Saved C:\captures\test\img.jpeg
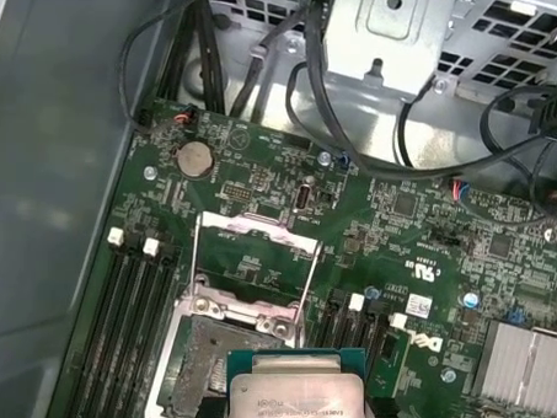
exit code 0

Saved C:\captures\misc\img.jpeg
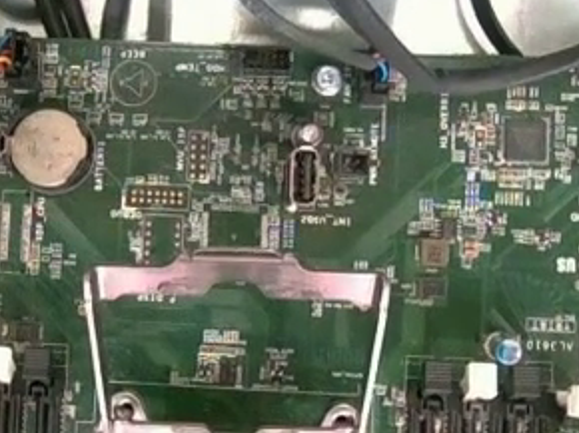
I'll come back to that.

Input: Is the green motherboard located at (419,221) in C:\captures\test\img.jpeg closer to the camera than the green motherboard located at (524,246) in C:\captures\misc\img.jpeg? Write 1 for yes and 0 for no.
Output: 0
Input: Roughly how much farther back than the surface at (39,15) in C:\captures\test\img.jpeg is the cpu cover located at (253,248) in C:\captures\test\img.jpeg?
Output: 119 millimeters.
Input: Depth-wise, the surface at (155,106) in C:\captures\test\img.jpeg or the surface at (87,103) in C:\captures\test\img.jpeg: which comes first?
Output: The surface at (87,103) in C:\captures\test\img.jpeg.
